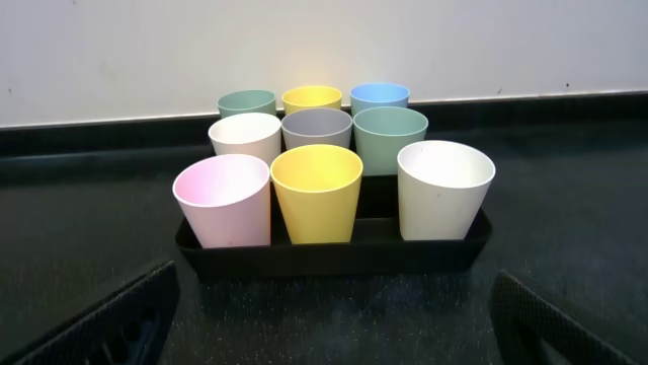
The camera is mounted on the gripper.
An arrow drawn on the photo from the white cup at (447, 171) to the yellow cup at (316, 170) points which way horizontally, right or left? left
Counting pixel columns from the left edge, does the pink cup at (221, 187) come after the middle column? no
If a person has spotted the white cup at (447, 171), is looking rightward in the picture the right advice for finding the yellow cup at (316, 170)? no
